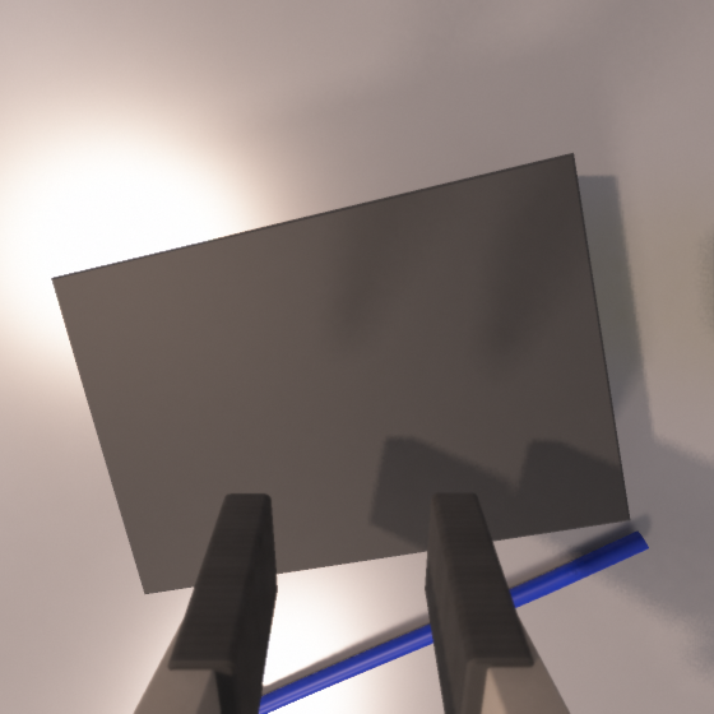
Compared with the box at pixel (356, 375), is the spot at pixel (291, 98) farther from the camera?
Yes.
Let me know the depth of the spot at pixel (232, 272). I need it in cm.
14.7 cm.
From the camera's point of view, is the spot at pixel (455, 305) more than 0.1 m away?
Yes.
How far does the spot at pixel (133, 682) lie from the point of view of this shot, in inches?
8.5 in.
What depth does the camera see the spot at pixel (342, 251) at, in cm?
14.4 cm.
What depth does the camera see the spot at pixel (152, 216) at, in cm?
18.4 cm.
